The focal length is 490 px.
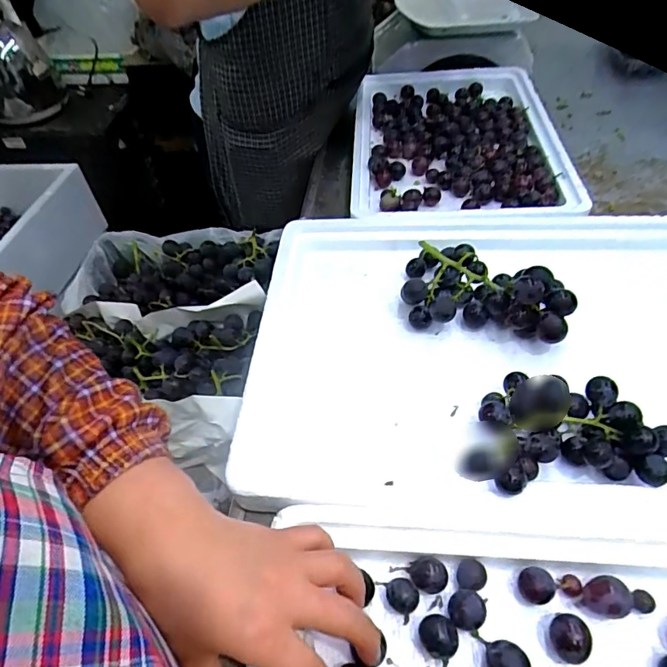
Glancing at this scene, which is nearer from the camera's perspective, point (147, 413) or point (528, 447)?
point (147, 413)

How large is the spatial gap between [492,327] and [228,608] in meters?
0.37

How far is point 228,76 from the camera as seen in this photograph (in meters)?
0.70

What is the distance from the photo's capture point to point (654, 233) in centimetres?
57.6

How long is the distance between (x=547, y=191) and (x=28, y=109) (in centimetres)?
134.2

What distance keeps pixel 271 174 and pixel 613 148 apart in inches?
21.96

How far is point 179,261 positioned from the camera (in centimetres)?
75.8

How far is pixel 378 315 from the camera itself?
0.56 metres

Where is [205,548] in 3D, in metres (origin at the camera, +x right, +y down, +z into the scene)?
(-0.072, 0.121, 0.276)

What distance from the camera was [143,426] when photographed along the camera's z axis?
0.31 meters

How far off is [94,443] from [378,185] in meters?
0.56

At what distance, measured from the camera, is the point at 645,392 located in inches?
21.93

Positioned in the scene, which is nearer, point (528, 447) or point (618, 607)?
point (618, 607)

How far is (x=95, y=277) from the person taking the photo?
768 millimetres

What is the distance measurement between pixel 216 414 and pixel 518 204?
18.14 inches

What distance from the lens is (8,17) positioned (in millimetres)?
1189

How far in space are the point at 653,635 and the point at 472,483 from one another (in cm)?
15.0

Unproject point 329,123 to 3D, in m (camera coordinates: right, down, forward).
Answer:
(-0.007, -0.344, 0.801)

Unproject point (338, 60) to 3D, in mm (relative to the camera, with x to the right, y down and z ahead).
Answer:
(8, -424, 760)

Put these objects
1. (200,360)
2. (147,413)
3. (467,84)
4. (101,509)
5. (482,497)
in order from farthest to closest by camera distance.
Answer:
1. (467,84)
2. (200,360)
3. (482,497)
4. (147,413)
5. (101,509)

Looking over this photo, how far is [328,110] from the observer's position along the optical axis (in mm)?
786

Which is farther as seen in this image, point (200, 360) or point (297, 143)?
point (297, 143)

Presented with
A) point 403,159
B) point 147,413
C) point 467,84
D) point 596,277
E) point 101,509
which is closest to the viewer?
point 101,509
